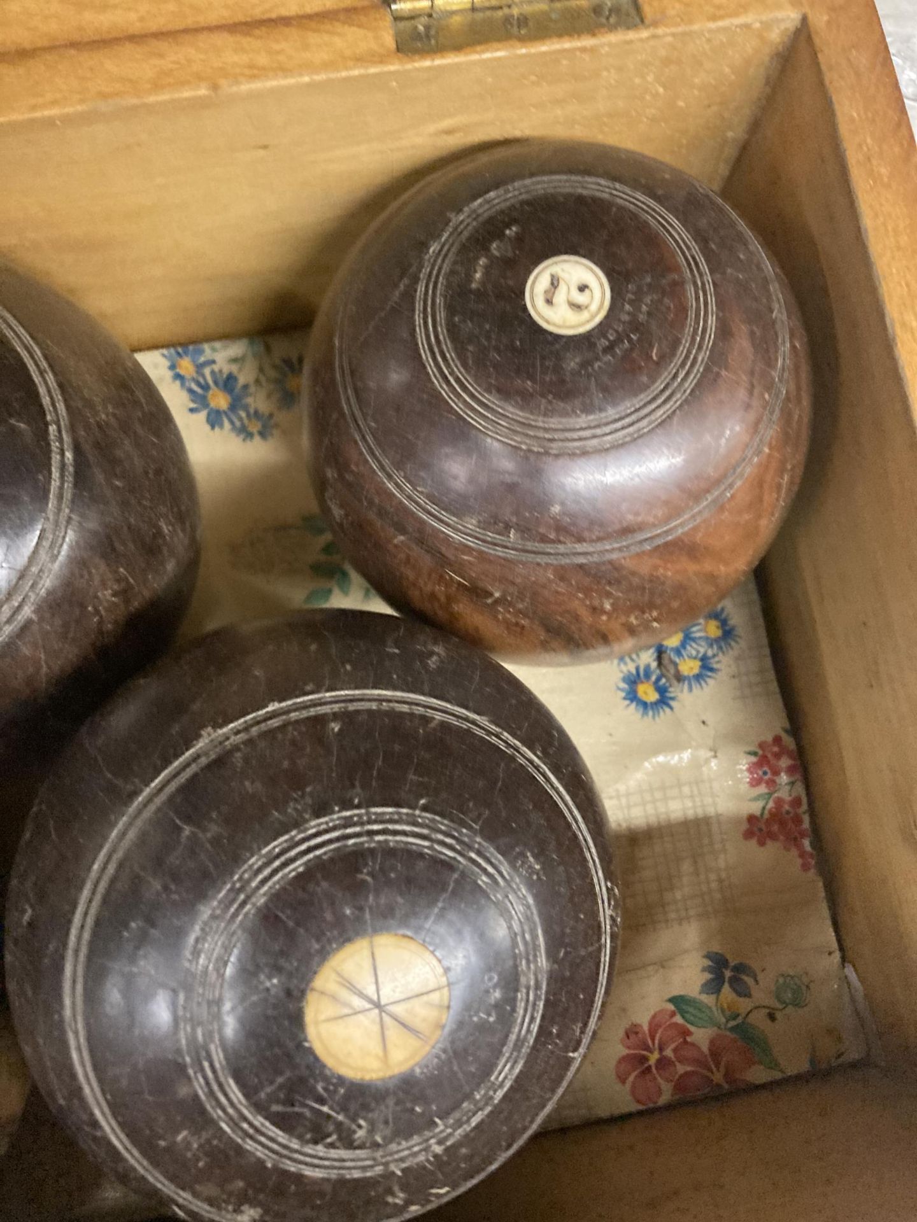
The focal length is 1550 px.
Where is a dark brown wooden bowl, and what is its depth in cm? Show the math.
Position in the image: (558, 401)
Endpoints: (491, 646), (624, 152)
Span in the image = √((624 − 491)² + (646 − 152)²) = 512 px
Real span ≈ 12.2 cm
Distance from the camera = focal length × real span / span in the image = 1550 × 12.2 / 512 = 36.9 cm
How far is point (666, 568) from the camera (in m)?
0.375
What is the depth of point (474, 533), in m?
0.369
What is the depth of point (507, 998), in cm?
33.5
